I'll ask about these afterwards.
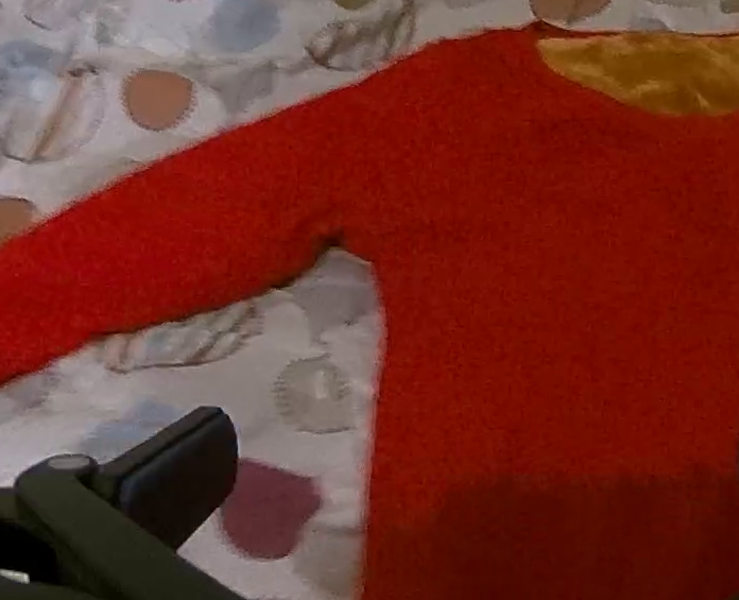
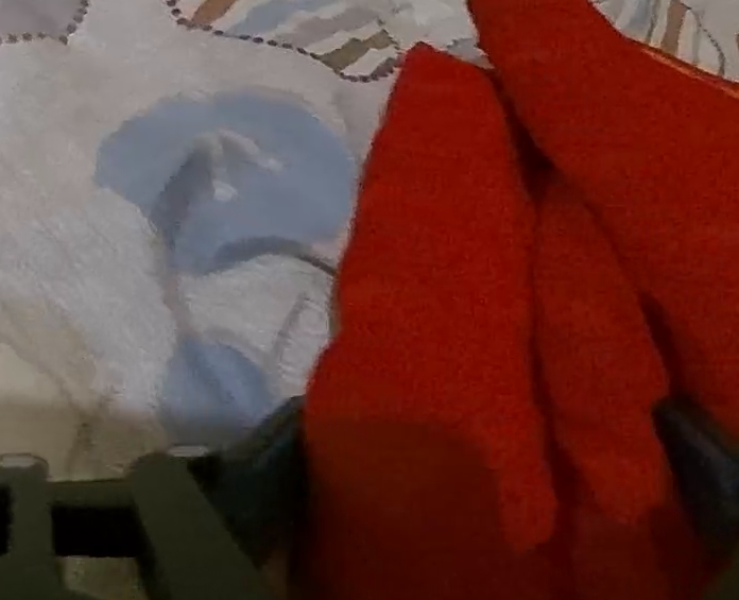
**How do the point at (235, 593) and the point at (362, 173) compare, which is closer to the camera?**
The point at (235, 593).

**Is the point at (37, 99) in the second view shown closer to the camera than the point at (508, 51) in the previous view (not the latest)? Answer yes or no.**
Yes.

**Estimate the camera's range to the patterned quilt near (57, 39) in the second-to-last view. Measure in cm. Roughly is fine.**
58 cm.

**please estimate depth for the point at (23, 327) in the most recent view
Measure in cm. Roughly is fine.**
15 cm.

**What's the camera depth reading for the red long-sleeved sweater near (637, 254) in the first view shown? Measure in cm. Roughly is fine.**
34 cm.

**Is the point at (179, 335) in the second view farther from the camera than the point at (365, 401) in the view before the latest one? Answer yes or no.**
No.

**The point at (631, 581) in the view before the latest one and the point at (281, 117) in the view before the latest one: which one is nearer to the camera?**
The point at (631, 581) in the view before the latest one.

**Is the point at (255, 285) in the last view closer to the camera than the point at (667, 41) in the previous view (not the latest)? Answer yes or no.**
Yes.

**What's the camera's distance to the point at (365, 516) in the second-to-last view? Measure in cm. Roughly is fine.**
28 cm.

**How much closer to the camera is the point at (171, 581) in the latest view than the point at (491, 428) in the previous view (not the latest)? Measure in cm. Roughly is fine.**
22 cm.

